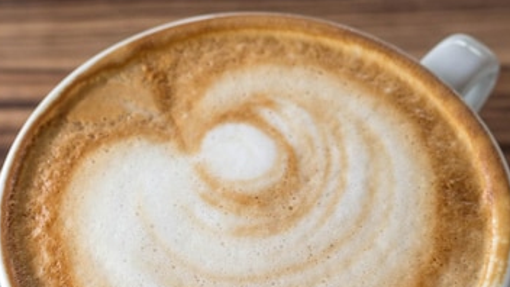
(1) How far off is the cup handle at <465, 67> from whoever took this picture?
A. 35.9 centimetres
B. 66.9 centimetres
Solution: A
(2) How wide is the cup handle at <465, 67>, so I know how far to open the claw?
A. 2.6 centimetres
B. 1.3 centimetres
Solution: B
